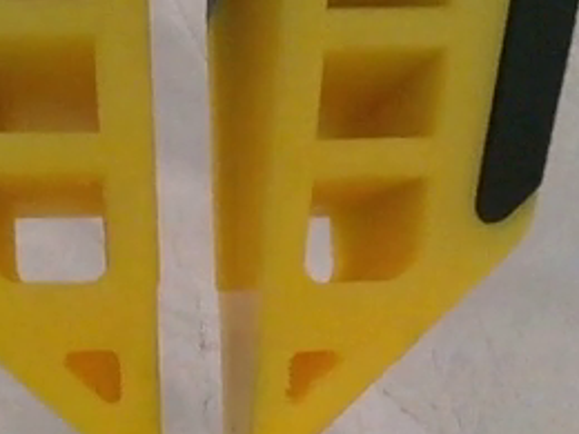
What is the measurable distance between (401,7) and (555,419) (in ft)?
0.92

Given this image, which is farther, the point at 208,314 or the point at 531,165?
the point at 208,314

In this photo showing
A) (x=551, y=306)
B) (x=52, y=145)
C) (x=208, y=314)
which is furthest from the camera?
(x=551, y=306)

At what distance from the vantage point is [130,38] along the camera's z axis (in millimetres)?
71

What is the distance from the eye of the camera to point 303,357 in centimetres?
8.5

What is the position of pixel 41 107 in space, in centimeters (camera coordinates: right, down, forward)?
(-2.2, -1.0, 7.8)

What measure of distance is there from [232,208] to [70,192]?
0.084 feet

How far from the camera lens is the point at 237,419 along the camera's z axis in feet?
0.30

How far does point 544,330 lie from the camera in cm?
35.1

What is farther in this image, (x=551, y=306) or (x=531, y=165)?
(x=551, y=306)

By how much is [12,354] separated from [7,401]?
0.24 metres

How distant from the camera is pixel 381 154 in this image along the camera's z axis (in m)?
0.08

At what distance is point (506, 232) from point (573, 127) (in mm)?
343

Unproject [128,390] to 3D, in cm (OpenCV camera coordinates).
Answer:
(-1.5, 1.6, 7.9)

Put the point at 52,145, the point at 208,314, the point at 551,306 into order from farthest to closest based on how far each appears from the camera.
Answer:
1. the point at 551,306
2. the point at 208,314
3. the point at 52,145

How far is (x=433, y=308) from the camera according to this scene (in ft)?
0.28

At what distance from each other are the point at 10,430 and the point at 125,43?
25.6cm

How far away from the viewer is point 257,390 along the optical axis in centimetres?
8.3

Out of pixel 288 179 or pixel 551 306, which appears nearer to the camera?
pixel 288 179

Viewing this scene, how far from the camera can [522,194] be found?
3.24 inches

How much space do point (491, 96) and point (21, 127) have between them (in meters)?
0.04

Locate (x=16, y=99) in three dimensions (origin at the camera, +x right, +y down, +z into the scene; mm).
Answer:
(-24, -10, 77)

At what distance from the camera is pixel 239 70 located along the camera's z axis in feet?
0.31
